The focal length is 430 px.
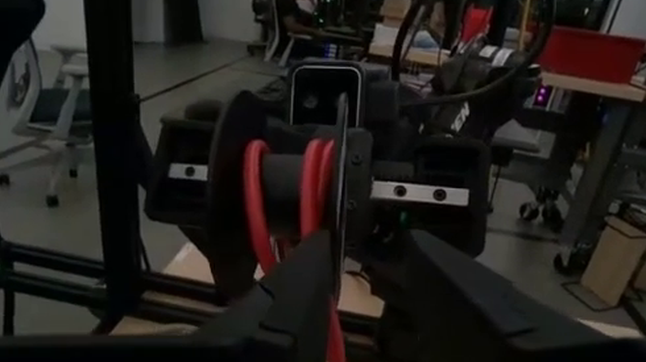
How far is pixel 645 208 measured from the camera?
2.165 meters

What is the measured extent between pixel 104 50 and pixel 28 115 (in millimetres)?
1966

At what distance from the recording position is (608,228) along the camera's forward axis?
2.005 m

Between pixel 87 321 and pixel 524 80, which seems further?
pixel 87 321

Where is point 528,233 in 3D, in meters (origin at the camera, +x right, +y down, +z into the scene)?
(1.223, 0.314, 2.537)

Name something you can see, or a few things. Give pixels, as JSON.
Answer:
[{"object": "strand", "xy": [334, 344]}]

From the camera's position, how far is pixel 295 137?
0.183 meters

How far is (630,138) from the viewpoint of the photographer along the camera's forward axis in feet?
6.529

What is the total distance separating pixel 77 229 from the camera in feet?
6.555

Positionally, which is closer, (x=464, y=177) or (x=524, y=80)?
(x=464, y=177)

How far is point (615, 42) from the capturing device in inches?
71.43

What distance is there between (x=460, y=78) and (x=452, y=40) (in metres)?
0.620

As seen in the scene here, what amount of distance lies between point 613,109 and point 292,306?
2385 millimetres

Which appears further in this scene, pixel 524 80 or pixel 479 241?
pixel 524 80

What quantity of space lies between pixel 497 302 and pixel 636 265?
2364 mm

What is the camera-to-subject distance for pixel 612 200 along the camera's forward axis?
6.938ft

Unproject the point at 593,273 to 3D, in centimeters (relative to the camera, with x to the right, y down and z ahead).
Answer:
(132.6, 45.2, 207.3)

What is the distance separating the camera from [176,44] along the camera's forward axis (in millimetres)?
5896
